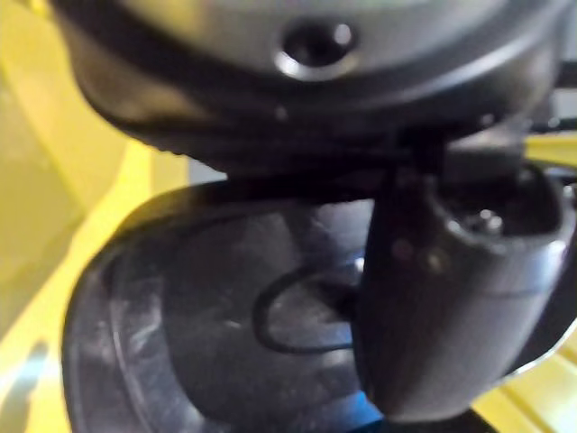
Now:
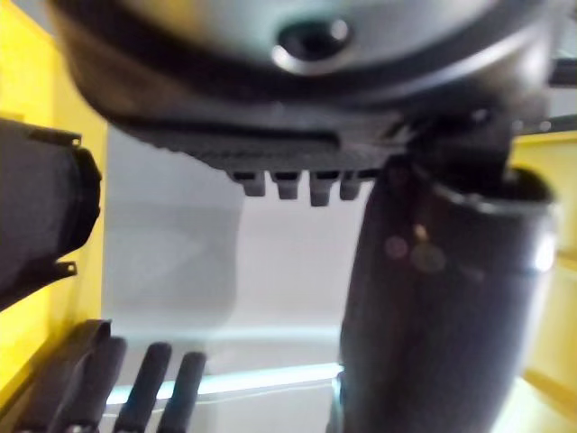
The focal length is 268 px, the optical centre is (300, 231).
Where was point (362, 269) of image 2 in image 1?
on the gripper
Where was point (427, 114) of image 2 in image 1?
on the gripper
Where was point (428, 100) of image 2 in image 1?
on the gripper
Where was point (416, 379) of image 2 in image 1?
on the gripper
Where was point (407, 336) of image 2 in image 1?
on the gripper
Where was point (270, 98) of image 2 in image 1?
on the gripper
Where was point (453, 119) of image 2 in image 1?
on the gripper
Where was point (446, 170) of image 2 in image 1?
on the gripper
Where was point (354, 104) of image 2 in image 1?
on the gripper
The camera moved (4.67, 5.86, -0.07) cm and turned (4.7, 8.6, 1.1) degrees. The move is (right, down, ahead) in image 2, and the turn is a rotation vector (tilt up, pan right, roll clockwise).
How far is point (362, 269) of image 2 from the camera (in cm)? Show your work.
In image 1: it moves with the camera, so can't triangulate
Depth by eye ≈ 6.0 cm
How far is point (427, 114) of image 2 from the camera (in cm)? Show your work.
In image 1: it moves with the camera, so can't triangulate
Depth by eye ≈ 5.0 cm
